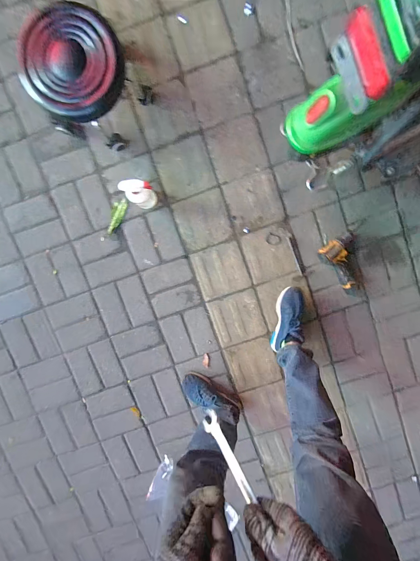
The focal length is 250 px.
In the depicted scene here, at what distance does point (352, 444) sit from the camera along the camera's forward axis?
40.57 inches

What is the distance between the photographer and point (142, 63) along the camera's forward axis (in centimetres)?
85.9

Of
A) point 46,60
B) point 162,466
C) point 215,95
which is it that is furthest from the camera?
point 162,466

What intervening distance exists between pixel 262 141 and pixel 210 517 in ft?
3.263

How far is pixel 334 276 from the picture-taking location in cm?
90.8

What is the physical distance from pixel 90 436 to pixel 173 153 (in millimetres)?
1168

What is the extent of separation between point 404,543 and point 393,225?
1.389m

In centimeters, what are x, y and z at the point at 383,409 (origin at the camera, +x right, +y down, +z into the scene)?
(71.5, 53.3, 101.6)

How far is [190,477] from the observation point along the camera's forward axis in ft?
1.827

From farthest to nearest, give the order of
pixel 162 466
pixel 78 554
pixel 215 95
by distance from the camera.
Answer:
pixel 78 554 > pixel 162 466 > pixel 215 95

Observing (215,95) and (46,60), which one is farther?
(215,95)

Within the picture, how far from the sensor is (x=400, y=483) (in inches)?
41.64

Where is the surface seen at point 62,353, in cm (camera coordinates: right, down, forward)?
(-58.7, 29.0, 98.1)

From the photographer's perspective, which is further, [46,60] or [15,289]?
[15,289]

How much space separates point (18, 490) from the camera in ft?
3.406

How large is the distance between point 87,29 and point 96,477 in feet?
5.184

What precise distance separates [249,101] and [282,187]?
320mm

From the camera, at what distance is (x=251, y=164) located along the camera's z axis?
88.3 cm

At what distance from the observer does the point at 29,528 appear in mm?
1077

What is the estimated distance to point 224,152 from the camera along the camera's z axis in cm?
88.9

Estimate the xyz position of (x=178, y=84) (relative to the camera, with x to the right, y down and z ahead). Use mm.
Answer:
(-110, -689, 855)

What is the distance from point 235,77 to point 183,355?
104.6 centimetres
